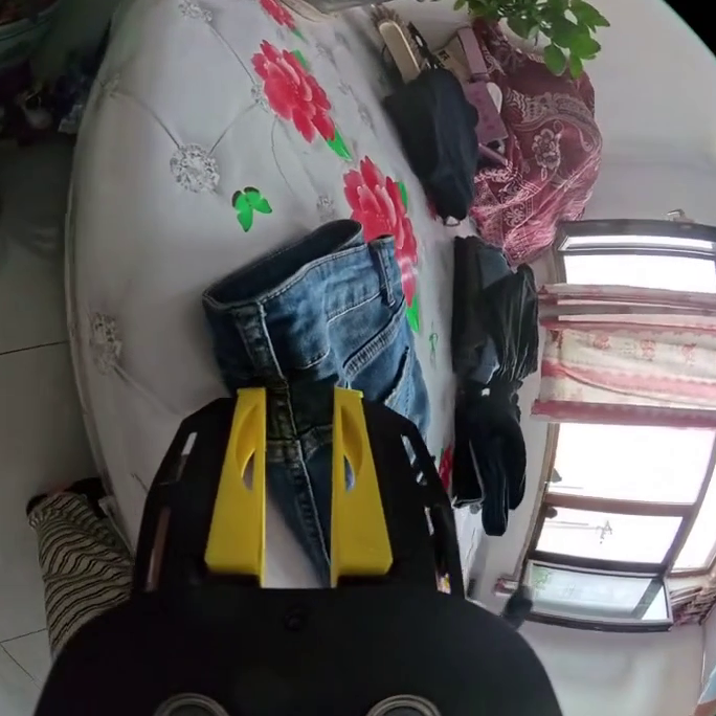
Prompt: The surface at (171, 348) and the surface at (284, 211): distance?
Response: 0.130m

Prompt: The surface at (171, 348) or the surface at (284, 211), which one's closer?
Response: the surface at (171, 348)

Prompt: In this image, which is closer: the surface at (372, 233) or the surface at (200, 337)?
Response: the surface at (200, 337)

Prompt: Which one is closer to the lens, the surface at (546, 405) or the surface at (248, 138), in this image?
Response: the surface at (248, 138)

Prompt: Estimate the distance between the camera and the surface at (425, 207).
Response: 0.508m

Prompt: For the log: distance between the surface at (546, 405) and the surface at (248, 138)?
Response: 1.833m

